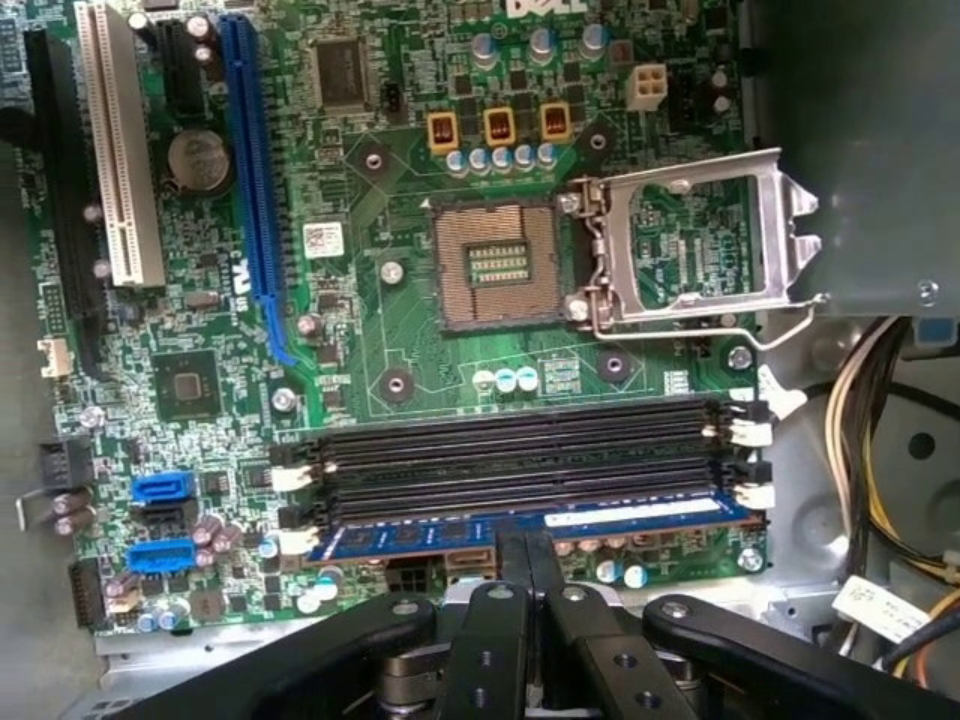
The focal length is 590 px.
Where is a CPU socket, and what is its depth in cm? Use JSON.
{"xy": [495, 263], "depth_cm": 20.0}
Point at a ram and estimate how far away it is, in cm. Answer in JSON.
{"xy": [450, 536], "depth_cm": 18.5}
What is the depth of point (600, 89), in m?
0.195
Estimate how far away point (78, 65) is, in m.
0.191
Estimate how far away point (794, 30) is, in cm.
17.9
